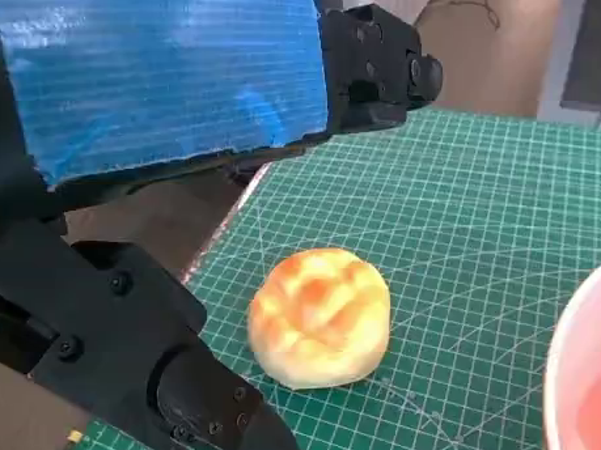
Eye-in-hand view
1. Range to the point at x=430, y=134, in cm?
42.4 centimeters
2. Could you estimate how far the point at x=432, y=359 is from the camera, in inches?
10.9 inches
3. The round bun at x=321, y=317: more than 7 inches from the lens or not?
yep
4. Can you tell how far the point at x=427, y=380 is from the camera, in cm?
26.9 centimeters
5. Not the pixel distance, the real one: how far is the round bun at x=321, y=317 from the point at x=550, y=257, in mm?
161 millimeters
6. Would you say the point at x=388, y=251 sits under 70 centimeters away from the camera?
yep
